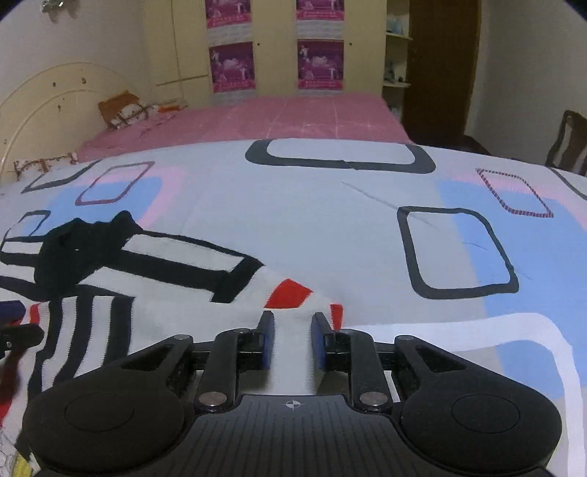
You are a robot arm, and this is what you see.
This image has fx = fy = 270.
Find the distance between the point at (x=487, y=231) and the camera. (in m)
0.224
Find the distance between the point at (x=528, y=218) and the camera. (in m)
0.238
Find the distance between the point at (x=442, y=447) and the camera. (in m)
0.038
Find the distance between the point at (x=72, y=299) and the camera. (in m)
0.161
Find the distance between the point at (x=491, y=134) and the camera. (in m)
2.051
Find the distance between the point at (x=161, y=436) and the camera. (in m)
0.041
